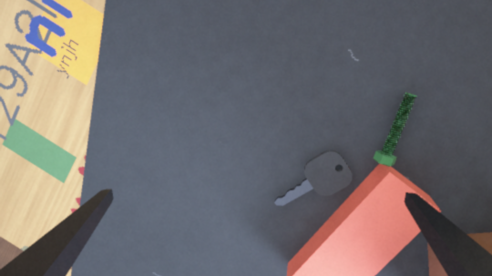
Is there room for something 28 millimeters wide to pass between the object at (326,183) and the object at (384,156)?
no
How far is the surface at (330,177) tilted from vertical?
~90°
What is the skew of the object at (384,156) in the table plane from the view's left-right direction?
~74°
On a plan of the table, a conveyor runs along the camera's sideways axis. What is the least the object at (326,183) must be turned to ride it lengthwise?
~35°
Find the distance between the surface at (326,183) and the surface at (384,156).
~33 millimeters
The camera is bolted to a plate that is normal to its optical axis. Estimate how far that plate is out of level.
~17°
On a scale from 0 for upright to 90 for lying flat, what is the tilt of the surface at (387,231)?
~90°
